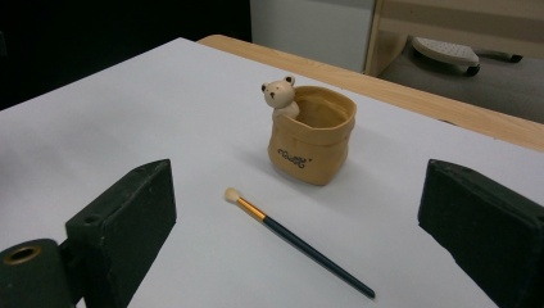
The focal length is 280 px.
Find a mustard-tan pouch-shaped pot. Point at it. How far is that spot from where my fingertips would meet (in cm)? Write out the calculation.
Where the fingertips would meet: pixel (293, 175), depth ≈ 11.2 cm
Mustard-tan pouch-shaped pot: pixel (312, 136), depth ≈ 24.2 cm
Forward = object depth - fingertip depth = 24.2 - 11.2 = 13.0 cm
Right of the fingertips ≈ 2.7 cm
Down from the fingertips ≈ -2.4 cm
Straight-line distance = √(forward² + right² + down²) = √(13.0² + 2.7² + (-2.4)²) = 13.5 cm
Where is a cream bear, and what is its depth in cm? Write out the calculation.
Location: (279, 96)
Edges: (266, 100), (294, 97)
Size in pixels = √((294 - 266)² + (100 - 97)²) = 28 px
Physical size ≈ 2.5 cm
Distance from the camera = focal length × physical size / size in pixels = 280 × 2.5 / 28 = 25.0 cm
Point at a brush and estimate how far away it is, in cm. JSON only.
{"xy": [298, 241], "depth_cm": 23.8}
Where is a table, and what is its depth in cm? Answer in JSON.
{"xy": [116, 109], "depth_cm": 41.4}
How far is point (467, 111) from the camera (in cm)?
39.5
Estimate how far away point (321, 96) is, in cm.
28.6
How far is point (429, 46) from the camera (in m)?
1.632
